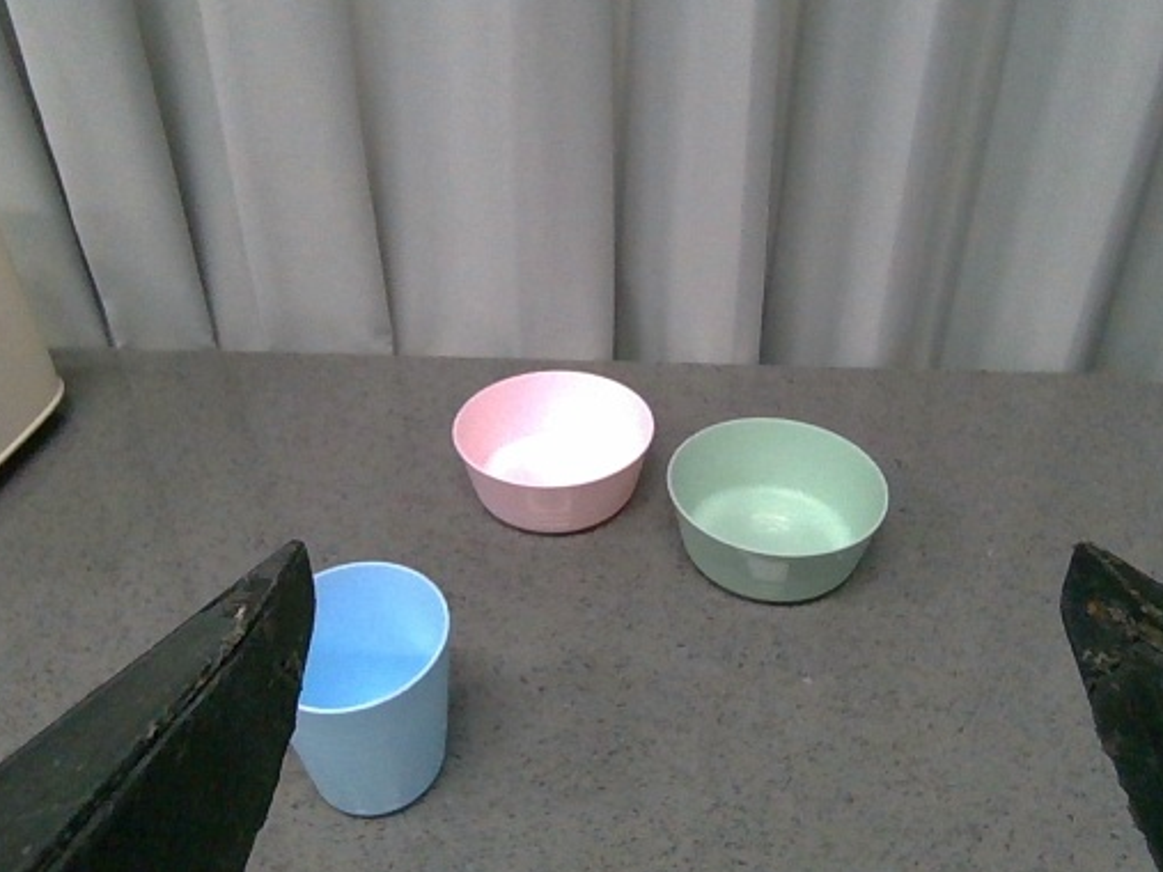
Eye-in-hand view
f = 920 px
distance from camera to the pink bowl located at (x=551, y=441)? 60.4 centimetres
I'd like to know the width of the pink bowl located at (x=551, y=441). 11.4 centimetres
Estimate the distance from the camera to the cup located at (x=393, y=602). 39.9 centimetres
